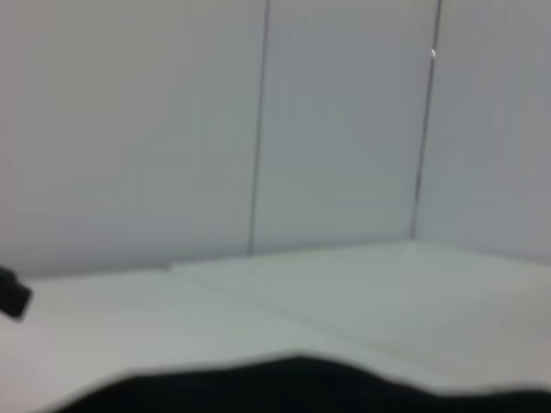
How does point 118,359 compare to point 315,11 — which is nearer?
point 118,359

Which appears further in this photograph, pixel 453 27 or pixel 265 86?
pixel 453 27

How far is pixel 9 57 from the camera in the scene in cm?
79.2

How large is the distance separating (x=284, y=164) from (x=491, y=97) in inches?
15.72

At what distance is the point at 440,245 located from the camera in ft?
4.148

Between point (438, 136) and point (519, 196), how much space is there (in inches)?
7.66

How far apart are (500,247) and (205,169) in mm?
554

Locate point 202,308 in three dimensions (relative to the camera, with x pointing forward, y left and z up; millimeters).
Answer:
(756, 84, -118)

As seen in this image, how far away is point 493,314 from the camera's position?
0.812 meters

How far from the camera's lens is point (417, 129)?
123.8 centimetres

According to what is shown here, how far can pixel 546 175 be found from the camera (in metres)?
1.111

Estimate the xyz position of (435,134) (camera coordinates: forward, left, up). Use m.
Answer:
(1.258, -0.303, 0.136)

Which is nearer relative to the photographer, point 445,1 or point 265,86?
point 265,86

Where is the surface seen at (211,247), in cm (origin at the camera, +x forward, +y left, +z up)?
(100.4, 9.8, -6.3)

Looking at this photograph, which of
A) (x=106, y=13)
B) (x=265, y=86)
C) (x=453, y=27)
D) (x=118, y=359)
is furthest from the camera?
(x=453, y=27)

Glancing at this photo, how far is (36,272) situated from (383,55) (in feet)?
2.225

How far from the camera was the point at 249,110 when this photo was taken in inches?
39.66

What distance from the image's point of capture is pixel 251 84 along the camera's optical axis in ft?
3.291

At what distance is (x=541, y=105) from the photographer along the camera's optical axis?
1.110m

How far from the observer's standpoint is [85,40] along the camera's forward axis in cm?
84.3

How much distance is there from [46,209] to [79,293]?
126 millimetres

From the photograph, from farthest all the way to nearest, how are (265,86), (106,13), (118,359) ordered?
(265,86) > (106,13) > (118,359)

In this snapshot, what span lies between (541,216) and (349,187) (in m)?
0.321
